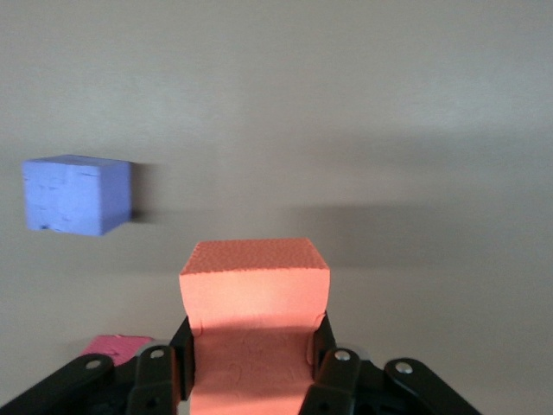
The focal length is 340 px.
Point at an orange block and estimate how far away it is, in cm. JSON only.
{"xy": [256, 293], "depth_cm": 13.2}
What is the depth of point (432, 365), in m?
0.37
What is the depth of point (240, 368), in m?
0.14
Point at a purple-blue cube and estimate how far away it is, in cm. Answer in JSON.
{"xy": [75, 194], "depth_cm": 27.1}
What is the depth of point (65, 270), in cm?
35.0
